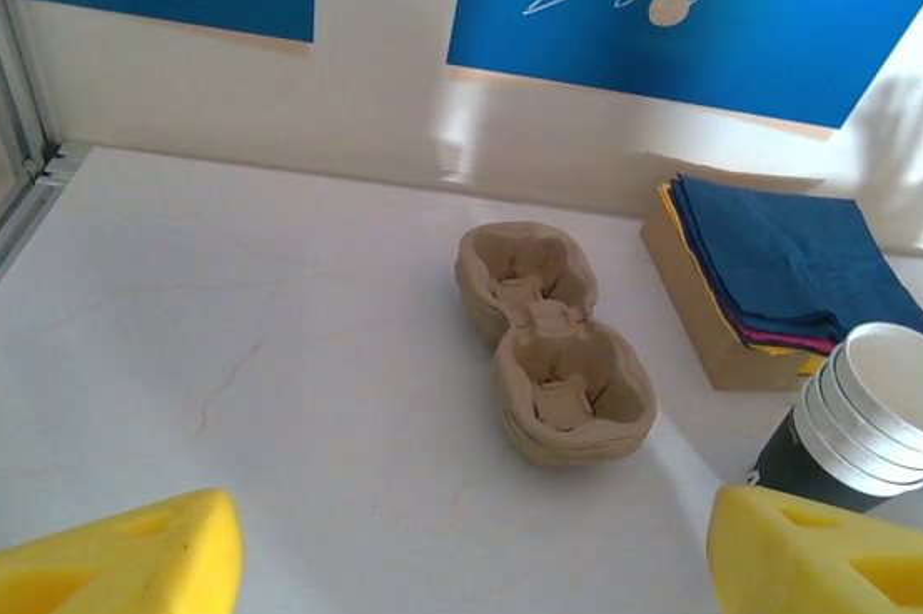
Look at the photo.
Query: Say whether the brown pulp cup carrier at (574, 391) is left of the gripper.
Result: No.
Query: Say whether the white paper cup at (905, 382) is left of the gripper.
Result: No.
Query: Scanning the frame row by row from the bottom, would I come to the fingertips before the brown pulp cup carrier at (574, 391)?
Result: Yes.
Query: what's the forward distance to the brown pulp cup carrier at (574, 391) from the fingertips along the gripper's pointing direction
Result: About 34.0cm, forward only.
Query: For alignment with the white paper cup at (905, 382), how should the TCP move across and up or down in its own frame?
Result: To center the white paper cup at (905, 382) on the tool axis, the gripper moves 25.5cm to the right and 14.8cm down.
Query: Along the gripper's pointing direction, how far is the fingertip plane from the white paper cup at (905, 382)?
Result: Something like 24.8cm.
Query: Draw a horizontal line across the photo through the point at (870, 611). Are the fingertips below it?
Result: No.
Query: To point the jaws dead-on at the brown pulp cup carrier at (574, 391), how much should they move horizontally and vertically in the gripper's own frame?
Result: It's 8.0cm to the right and 21.9cm down in the gripper's frame.
